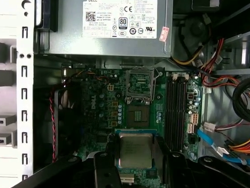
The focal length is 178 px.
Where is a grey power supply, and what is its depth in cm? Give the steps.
Pixel: (108, 20)
Opposite edges: (58, 14), (171, 18)
Size in pixels = √((171 - 58)² + (18 - 14)²) = 113 px
Real size ≈ 11.8 cm
Distance = focal length × real size / size in pixels = 178 × 11.8 / 113 = 18.6 cm
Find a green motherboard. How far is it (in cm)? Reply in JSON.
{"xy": [104, 105], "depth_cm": 33.2}
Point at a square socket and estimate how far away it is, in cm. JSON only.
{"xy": [139, 115], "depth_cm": 33.2}
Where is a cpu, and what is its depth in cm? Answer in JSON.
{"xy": [134, 149], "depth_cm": 15.9}
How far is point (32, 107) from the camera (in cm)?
17.5
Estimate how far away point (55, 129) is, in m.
0.182
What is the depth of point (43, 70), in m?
0.209
